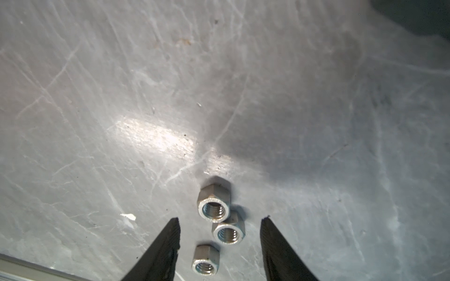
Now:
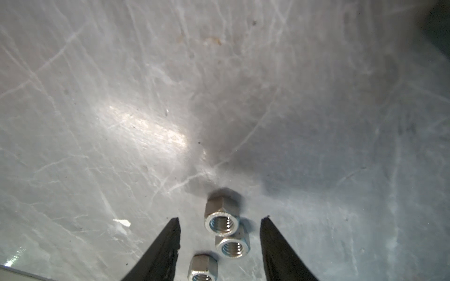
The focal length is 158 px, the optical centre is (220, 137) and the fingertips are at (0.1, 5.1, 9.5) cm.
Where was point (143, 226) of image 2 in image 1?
[146, 219]
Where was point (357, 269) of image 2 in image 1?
[362, 253]
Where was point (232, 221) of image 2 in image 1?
[223, 207]
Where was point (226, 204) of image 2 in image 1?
[216, 191]
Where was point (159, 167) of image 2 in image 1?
[154, 161]
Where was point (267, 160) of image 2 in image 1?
[249, 145]
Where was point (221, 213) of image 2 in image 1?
[212, 199]
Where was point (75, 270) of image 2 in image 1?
[93, 265]
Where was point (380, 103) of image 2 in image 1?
[348, 79]
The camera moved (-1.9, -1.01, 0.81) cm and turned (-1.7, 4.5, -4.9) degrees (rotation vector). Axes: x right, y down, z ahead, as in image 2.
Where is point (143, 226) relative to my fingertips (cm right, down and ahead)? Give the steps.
Match in image 1: (146, 219)
Lens distortion: small
Without the rotation = (146, 219) rotated by (1.7, -4.5, 4.9) degrees = (125, 209)
Parallax in x = 125 − 143 = -18 px
Pixels from centre = 125 − 220 = -95 px
Depth = (focal length × move right − pixels from centre × move ahead) ÷ parallax = (158 × (-1.9) − (-95) × 0.81) ÷ (-18) = (-300.2 − (-76.95)) ÷ (-18) = -223.25 ÷ (-18) = 12.4 cm
Right of the camera ≈ -6.1 cm
Down from the camera ≈ 6.6 cm
From the fingertips = (right, down, depth) − fingertips = (-6.1, 6.6, 12.4) − (0.1, 5.1, 9.5) = (-6.2, 1.5, 2.9) cm
Between the fingers? no
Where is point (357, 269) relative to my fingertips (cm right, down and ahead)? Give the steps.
Match in image 1: (362, 253)
Lens distortion: small
Without the rotation = (362, 253) rotated by (1.7, -4.5, 4.9) degrees = (329, 249)
Parallax in x = 329 − 357 = -28 px
Pixels from centre = 329 − 220 = 109 px
Depth = (focal length × move right − pixels from centre × move ahead) ÷ parallax = (158 × (-1.9) − 109 × 0.81) ÷ (-28) = (-300.2 − 88.29) ÷ (-28) = -388.49 ÷ (-28) = 13.9 cm
Right of the camera ≈ 12.1 cm
Down from the camera ≈ 10.9 cm
From the fingertips = (right, down, depth) − fingertips = (12.1, 10.9, 13.9) − (0.1, 5.1, 9.5) = (12.0, 5.8, 4.4) cm
Between the fingers? no
